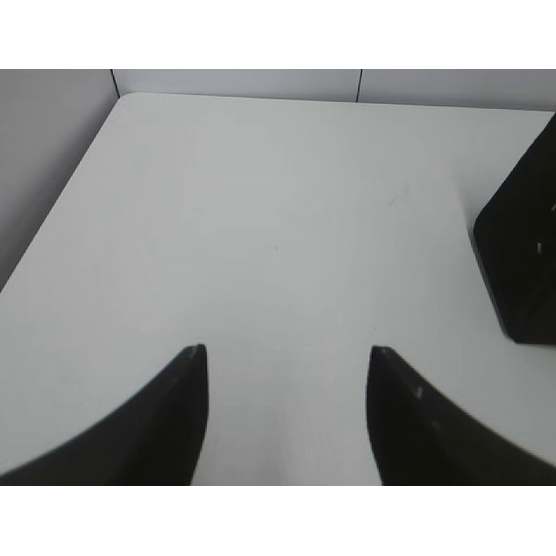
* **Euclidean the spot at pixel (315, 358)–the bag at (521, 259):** 189 millimetres
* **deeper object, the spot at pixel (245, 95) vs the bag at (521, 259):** the spot at pixel (245, 95)
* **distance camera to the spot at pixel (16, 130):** 437 millimetres
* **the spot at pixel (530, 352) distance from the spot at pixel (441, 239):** 139 millimetres
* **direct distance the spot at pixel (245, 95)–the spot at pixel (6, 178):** 353 millimetres
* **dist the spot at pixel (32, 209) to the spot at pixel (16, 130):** 84 millimetres
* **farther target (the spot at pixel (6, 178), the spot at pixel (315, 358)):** the spot at pixel (6, 178)
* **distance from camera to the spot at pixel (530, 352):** 355 millimetres
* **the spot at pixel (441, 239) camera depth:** 443 millimetres
